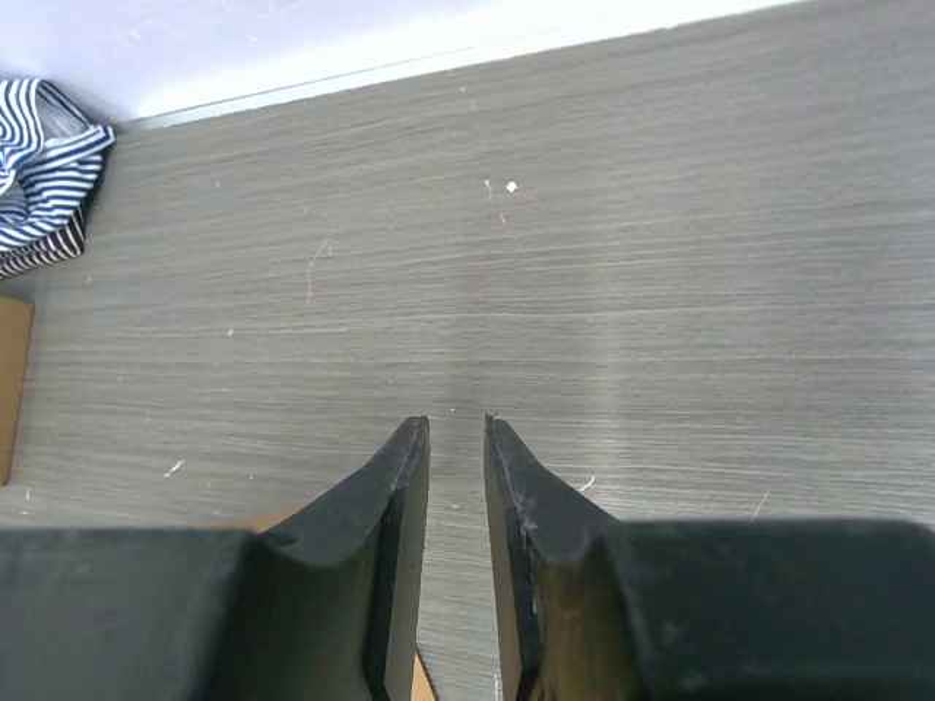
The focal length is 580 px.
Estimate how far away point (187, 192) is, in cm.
53.4
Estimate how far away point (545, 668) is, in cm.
6.6
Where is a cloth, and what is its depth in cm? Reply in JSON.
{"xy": [50, 145], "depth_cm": 54.5}
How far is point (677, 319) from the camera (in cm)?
34.8
